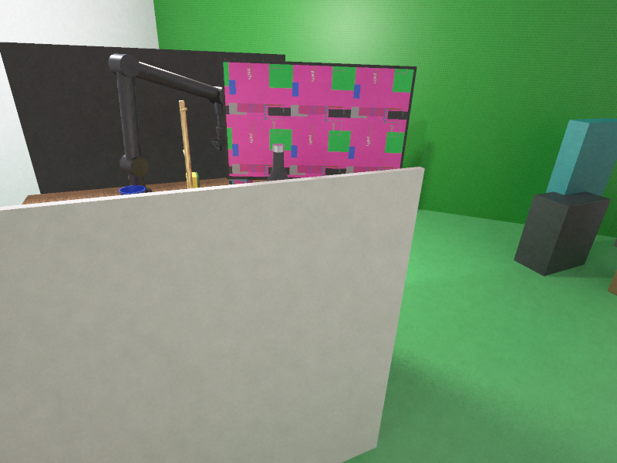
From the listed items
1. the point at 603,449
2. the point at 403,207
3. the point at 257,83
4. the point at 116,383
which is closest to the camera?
the point at 116,383

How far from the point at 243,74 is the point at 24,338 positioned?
2.934 feet

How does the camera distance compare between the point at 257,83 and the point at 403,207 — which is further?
the point at 257,83

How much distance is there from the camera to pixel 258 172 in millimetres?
1281

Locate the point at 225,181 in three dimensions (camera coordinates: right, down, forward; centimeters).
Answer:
(-36.9, -22.2, 164.2)

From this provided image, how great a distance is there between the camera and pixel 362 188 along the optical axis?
972 mm

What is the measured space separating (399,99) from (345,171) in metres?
0.293

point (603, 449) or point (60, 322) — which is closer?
point (60, 322)

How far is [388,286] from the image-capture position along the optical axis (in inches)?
45.92

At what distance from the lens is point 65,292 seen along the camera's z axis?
0.765 meters

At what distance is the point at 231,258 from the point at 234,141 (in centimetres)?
50.3

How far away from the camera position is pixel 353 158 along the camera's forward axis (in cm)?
128.0

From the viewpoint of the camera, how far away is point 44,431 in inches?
34.34

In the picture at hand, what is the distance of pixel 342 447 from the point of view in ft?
4.685

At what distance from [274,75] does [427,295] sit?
6.299 feet

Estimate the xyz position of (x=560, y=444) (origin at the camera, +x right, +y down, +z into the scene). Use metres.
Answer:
(1.077, 0.909, 1.577)

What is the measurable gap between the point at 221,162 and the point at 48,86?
2.502 ft

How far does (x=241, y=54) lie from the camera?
1.728m

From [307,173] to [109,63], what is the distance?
0.741 meters

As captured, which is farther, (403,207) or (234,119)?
(234,119)

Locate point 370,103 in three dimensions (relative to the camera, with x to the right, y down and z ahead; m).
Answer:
(0.203, -0.417, 1.205)

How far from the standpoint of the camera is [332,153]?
1.267 meters

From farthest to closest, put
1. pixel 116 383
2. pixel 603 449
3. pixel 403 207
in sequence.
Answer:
pixel 603 449
pixel 403 207
pixel 116 383
